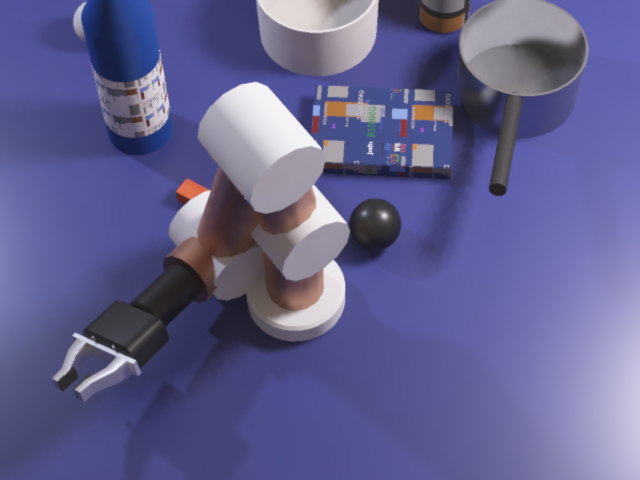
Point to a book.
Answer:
(384,131)

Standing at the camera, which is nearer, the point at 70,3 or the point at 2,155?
the point at 2,155

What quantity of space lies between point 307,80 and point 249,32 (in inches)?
4.77

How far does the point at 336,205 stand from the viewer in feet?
6.152

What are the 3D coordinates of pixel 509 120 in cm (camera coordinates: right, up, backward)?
(24.0, 15.1, -181.5)

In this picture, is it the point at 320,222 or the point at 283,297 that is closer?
the point at 320,222

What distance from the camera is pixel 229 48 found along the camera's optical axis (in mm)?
2022

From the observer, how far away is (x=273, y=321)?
1743 millimetres

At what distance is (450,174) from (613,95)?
269 millimetres

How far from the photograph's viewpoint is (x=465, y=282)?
5.935 ft

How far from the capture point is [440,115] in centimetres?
192.0

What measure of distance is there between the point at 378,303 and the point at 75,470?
423 millimetres

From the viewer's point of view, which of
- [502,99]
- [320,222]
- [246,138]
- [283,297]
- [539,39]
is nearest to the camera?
[246,138]

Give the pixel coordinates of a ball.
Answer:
(375,224)

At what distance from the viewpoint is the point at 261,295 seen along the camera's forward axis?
69.42 inches

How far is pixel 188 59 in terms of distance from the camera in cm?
201.2

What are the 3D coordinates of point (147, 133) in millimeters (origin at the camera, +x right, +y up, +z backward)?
(-227, 140, -1889)

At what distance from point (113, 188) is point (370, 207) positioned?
0.353m

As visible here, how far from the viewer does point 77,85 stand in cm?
199.1
